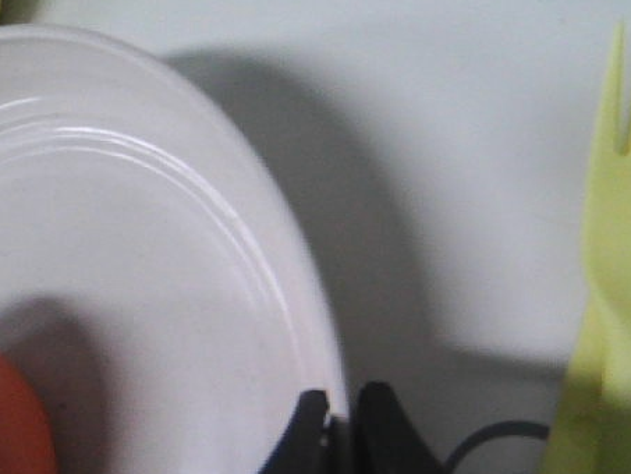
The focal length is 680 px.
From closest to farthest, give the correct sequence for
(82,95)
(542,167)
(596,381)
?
(596,381)
(542,167)
(82,95)

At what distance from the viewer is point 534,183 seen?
0.128 meters

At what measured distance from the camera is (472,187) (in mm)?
135

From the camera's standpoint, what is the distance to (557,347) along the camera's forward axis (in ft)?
0.387

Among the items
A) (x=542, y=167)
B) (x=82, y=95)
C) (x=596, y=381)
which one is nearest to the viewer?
(x=596, y=381)

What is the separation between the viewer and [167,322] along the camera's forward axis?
0.151 m

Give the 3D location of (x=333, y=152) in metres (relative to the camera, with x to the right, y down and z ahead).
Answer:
(0.004, -0.019, 0.157)

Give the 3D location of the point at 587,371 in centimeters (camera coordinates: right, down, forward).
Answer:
(4.4, 2.2, 10.9)

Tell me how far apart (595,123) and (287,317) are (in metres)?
0.067

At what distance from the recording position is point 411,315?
0.134m

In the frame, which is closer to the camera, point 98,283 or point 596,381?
point 596,381

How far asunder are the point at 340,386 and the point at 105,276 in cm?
7.3

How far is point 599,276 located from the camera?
0.107m

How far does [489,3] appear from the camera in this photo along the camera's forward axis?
0.146 m

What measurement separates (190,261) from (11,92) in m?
0.061

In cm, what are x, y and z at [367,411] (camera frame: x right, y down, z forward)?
(0.8, 2.6, 10.2)

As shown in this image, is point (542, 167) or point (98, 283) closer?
point (542, 167)

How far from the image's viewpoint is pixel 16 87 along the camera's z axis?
0.164 m

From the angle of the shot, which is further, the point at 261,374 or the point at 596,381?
the point at 261,374

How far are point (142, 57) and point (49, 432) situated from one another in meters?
0.087

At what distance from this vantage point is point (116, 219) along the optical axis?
0.161m

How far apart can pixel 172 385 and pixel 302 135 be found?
0.064m
